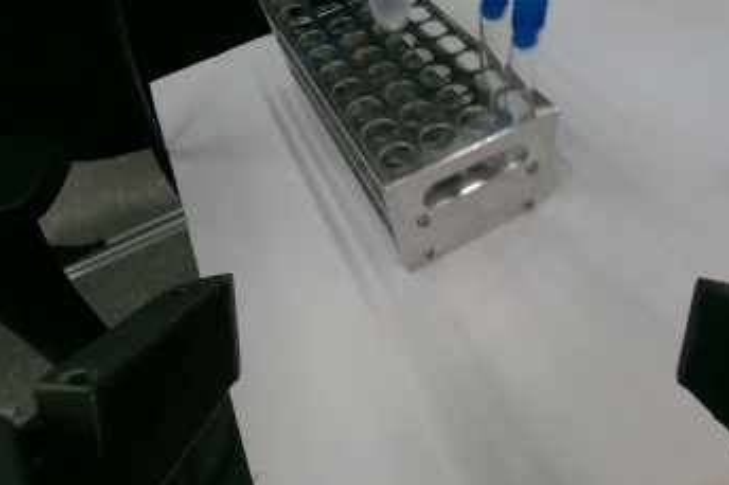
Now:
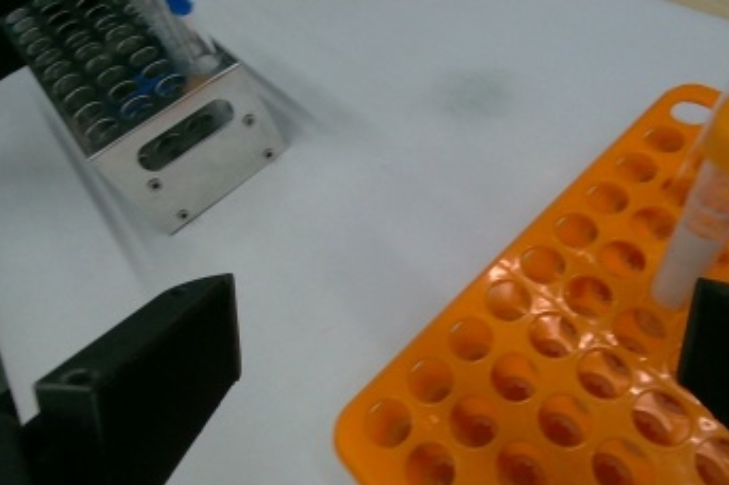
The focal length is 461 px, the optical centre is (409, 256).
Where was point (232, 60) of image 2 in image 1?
[545, 101]
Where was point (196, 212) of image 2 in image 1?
[439, 253]
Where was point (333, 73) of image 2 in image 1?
[597, 121]
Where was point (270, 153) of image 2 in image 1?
[530, 203]
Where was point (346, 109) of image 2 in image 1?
[616, 169]
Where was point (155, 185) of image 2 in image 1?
[425, 222]
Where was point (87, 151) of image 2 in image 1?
[383, 178]
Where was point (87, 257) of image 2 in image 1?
[313, 271]
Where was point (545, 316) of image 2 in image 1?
out of view
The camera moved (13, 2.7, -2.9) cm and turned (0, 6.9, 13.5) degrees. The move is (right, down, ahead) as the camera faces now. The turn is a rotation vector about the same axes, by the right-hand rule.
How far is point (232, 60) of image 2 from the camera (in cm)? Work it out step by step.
In image 1: (545, 101)
Lens distortion: small
With the camera's turn undone = (545, 101) rotated by (0, -6.9, -13.5) degrees = (448, 84)
Shift in x = 448 - 232 = 216 px
Pixels from centre = 448 - 409 = 39 px
Depth = (focal length * move right - pixels from centre * move ahead) / shift = (461 * 13 - 39 * (-2.9)) / 216 = (5993 - (-113.1)) / 216 = 6106.1 / 216 = 28.3 cm
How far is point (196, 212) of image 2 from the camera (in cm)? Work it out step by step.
In image 1: (439, 253)
Lens distortion: small
With the camera's turn undone = (439, 253) rotated by (0, -6.9, -13.5) degrees = (382, 253)
Shift in x = 382 - 196 = 186 px
Pixels from centre = 382 - 409 = -27 px
Depth = (focal length * move right - pixels from centre * move ahead) / shift = (461 * 13 - (-27) * (-2.9)) / 186 = (5993 - 78.3) / 186 = 5914.7 / 186 = 31.8 cm
